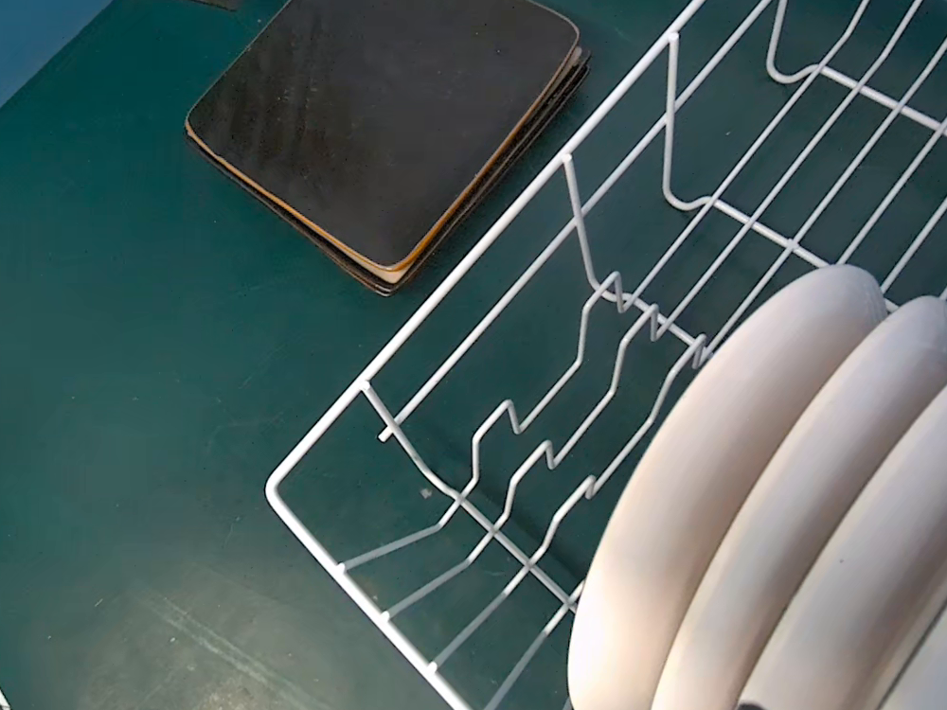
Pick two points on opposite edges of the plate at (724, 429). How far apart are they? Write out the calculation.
Physical size ≈ 16.6 cm
Edges: (574, 709), (831, 267)
Size in the image = √((831 − 574)² + (709 − 267)²) = 511 px
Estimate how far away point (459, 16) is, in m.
0.437
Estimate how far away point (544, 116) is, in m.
0.428
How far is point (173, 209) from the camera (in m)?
0.482
